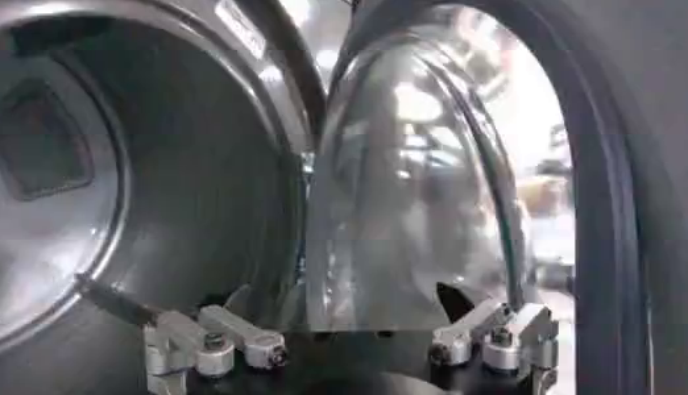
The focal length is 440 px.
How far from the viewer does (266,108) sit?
0.532 meters

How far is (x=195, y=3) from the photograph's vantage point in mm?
408

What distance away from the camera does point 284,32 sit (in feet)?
1.626

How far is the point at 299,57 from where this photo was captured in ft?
1.713

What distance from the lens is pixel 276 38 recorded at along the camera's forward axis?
497 mm

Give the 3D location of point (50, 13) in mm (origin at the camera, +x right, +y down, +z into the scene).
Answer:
(-216, -135, 305)

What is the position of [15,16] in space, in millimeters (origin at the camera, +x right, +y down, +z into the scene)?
(-229, -126, 286)

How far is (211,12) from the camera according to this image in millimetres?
425

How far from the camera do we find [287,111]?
54.0cm

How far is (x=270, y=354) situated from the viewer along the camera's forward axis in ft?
0.435

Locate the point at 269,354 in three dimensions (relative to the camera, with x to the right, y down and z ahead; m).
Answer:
(-0.023, 0.048, 0.133)

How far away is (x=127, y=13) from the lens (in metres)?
0.354
